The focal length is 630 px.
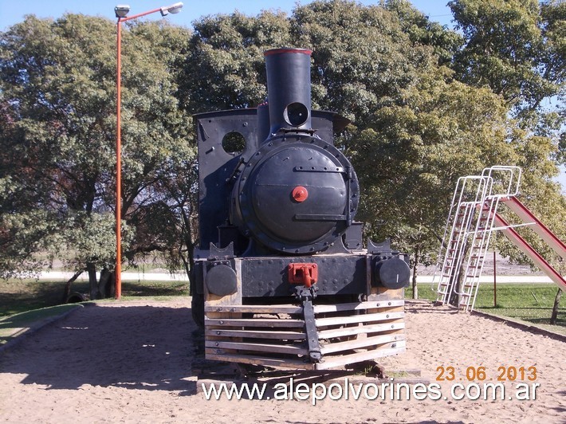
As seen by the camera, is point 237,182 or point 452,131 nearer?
point 237,182

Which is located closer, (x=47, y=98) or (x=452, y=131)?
(x=452, y=131)

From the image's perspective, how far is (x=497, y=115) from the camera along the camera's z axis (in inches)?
562

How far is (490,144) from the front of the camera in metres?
13.7

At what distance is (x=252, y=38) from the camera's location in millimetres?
19125

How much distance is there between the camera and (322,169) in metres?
6.54

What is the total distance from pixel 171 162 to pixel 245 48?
13.4ft

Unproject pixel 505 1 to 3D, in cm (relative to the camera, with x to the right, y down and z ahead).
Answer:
(735, -698, 2102)

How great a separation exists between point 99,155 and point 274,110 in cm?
1120

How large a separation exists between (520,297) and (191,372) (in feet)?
55.7

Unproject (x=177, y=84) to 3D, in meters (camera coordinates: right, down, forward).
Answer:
(-3.18, -3.82, 19.08)

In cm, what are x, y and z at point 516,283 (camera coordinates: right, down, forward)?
(924, 283, 2516)

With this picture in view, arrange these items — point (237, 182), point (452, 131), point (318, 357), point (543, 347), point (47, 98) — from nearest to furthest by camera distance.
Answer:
point (318, 357) → point (237, 182) → point (543, 347) → point (452, 131) → point (47, 98)

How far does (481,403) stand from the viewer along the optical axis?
18.5 ft

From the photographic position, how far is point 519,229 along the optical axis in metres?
13.9

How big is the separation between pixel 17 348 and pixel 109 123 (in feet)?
31.0

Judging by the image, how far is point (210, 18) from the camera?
64.8 feet

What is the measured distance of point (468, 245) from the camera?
1409 cm

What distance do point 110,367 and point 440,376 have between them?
3.94m

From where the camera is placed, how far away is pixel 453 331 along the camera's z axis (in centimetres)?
982

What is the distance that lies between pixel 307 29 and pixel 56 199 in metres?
8.89

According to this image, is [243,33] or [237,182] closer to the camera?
[237,182]

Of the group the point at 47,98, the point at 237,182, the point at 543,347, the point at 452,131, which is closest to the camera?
the point at 237,182
